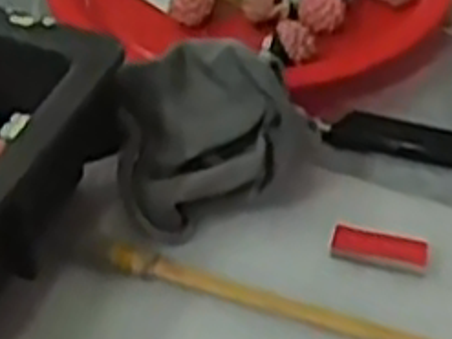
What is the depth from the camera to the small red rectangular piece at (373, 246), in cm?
40.5
